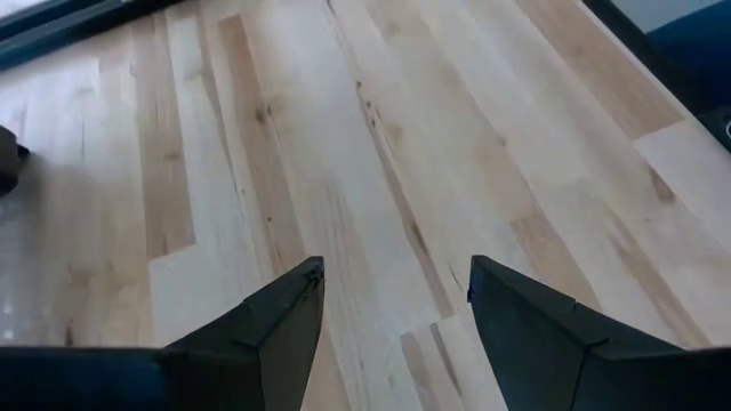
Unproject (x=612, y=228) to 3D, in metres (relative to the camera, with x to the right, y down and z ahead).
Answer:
(0.172, 0.014, 0.257)

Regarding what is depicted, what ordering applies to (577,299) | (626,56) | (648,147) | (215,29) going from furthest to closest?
(215,29)
(626,56)
(648,147)
(577,299)

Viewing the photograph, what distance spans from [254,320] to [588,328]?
59 mm

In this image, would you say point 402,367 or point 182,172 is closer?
point 402,367

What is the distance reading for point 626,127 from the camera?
0.287 metres

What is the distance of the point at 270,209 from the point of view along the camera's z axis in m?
0.308

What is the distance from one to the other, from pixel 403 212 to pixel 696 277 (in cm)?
19.6

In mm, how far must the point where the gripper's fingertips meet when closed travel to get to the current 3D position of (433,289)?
160

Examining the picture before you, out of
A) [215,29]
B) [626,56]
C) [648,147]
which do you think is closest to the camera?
[648,147]

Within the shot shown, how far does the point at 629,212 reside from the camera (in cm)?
26.0

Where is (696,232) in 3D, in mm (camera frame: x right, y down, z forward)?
(222, 16, 248)

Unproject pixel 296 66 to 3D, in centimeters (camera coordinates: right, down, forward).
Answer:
(-7.2, -14.3, 37.2)

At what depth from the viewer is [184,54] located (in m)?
0.408

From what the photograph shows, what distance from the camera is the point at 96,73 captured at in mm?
418

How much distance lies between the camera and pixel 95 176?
1.166ft

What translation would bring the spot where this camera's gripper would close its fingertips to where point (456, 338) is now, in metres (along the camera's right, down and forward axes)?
(0.049, 0.067, 0.135)

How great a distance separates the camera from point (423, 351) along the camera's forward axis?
0.245m

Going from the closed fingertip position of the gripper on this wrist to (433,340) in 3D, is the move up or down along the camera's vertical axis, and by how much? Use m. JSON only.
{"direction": "down", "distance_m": 0.069}

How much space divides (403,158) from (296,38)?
0.192 m

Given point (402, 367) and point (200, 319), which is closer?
point (402, 367)

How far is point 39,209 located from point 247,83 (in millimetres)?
232

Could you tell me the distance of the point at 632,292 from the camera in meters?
0.239

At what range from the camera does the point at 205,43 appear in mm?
410

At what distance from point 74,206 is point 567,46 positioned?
18.76 inches

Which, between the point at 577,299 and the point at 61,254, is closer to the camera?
the point at 577,299

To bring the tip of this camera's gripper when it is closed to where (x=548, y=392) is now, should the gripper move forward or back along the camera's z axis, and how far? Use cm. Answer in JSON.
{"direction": "back", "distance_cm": 4.1}

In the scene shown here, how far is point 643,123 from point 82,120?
20.93 inches
